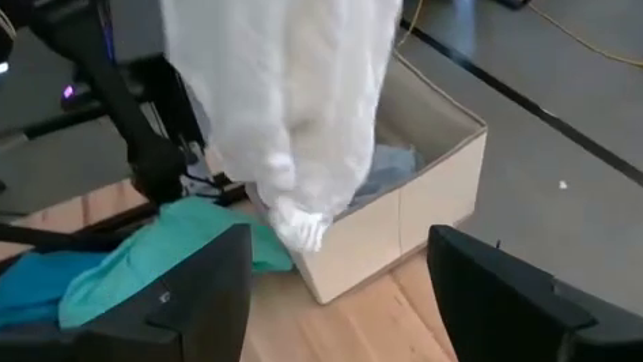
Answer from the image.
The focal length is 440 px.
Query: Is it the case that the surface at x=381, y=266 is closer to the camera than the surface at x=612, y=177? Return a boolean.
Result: True
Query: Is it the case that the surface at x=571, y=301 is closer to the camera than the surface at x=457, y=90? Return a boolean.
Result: True
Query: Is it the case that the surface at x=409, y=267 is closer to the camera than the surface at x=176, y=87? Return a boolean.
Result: True
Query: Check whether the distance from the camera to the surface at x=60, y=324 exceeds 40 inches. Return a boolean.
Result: False
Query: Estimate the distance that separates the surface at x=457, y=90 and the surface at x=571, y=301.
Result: Approximately 103.7 inches
